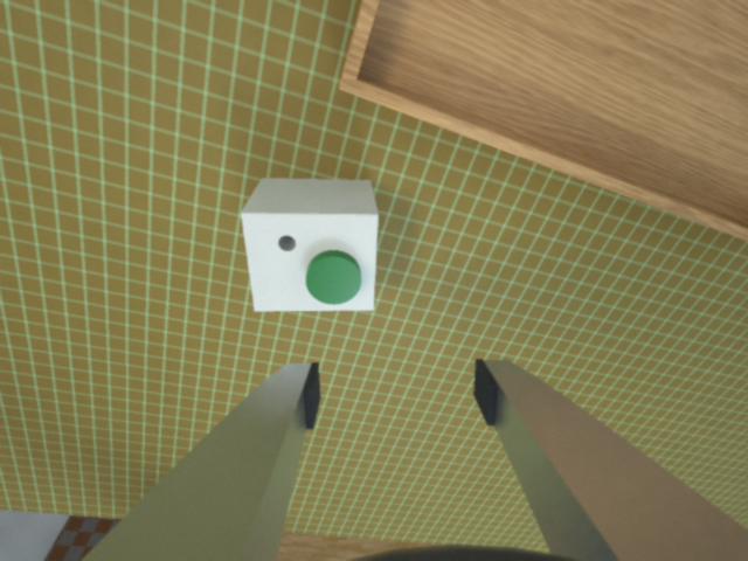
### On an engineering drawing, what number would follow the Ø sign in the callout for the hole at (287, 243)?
0.9 cm

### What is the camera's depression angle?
59°

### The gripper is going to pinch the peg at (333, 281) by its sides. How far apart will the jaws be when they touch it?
2.9 cm

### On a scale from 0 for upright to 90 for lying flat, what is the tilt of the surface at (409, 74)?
90°

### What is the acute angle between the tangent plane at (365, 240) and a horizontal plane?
0°

